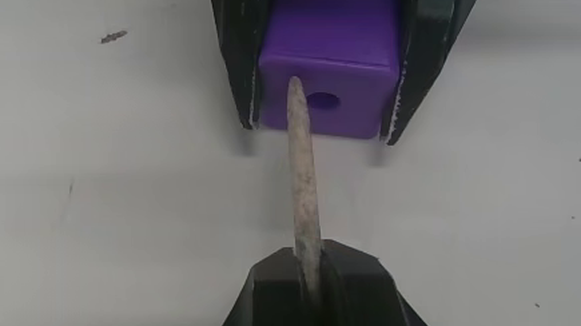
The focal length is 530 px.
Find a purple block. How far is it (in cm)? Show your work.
Position in the image: (331, 35)
Endpoints: (265, 42), (396, 54)
Span in the image = sqrt((396 - 265)^2 + (54 - 42)^2) = 132 px
Physical span ≈ 2.7 cm
Distance = focal length * physical span / span in the image = 530 * 2.7 / 132 = 10.8 cm
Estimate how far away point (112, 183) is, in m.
0.13
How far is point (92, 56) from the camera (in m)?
0.14
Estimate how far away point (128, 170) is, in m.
0.13
